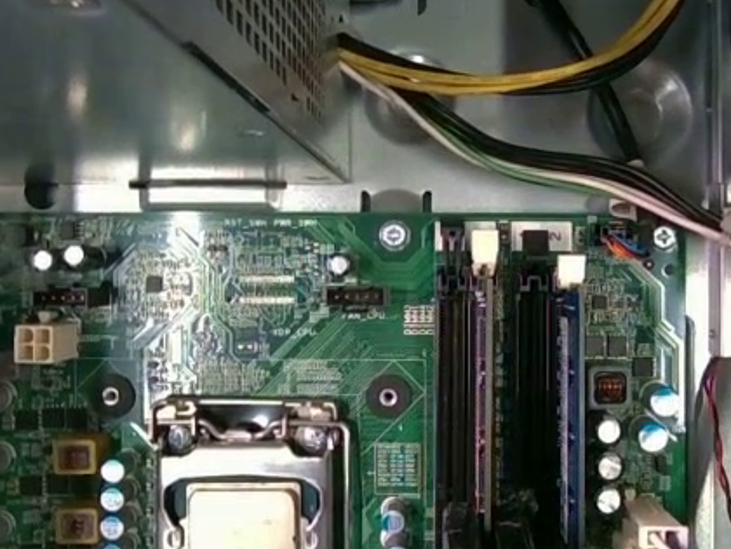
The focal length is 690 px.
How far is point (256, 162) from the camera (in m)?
0.16
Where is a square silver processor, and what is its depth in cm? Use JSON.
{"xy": [242, 528], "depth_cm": 17.9}
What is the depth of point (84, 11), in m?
0.06
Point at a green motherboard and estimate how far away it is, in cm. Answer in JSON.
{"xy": [141, 394], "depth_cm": 18.5}
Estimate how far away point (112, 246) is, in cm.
18.7
